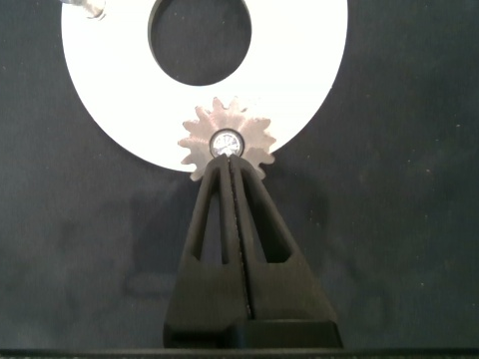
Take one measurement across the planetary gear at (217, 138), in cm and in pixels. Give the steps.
Physical size ~ 3.9 cm
Opposite edges: (181, 139), (271, 137)
Size in the image = sqrt((271 - 181)**2 + (139 - 137)**2) = 90 px
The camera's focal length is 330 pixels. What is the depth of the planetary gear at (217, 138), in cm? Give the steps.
Depth = focal length * physical size / size in the image = 330 * 3.9 / 90 = 14.3 cm
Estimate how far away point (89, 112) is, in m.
0.168
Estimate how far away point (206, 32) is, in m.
0.159
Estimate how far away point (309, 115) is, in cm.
15.6
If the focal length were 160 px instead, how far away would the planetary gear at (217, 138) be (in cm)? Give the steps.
Depth = focal length * physical size / size in the image = 160 * 3.9 / 90 = 6.9 cm
